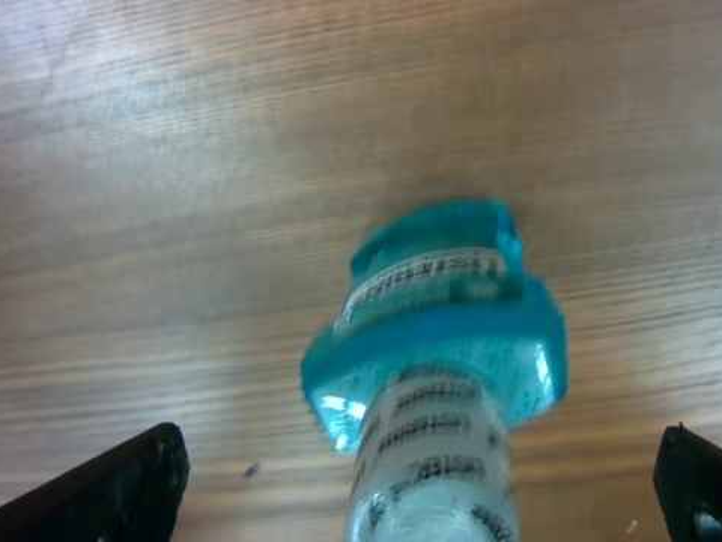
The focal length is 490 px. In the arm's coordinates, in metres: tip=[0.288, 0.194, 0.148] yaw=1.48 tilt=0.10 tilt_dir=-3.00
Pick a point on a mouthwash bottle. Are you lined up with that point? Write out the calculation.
Mouthwash bottle: at (433, 366)
Going straight down, the gripper lands at: (423, 386)
Gap right in the picture ≈ 0.002 m
Gap up in the picture ≈ 0.001 m
Picture right, in the arm's axes = (cos(yaw), sin(yaw)) = (cos(1.48), sin(1.48)) = (0.091, 0.996)
Picture up, in the arm's axes = (-sin(yaw), cos(yaw)) = (-0.996, 0.091)
Move = gap right × picture right + gap up × picture up = 0.002 × (0.091, 0.996) + 0.001 × (-0.996, 0.091) = (-0.001, 0.002) m
Goal = tip + move = (0.288, 0.194) + (-0.001, 0.002) = (0.287, 0.196) m
Distance to move = √((-0.001)² + 0.002²) = 0.002 m
Lined up (within 0.02 m)? 0.002 < 0.02, so yes
